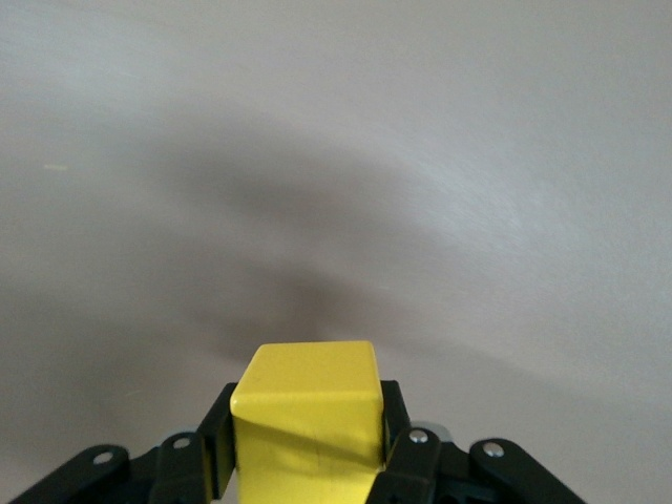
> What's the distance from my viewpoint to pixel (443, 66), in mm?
It's roughly 222 mm from the lens.
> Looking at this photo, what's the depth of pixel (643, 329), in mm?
The camera is 234 mm from pixel (643, 329).
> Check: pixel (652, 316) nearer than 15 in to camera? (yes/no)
yes
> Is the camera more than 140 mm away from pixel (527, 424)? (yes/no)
yes
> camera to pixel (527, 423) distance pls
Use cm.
Looks like 24.9 cm.
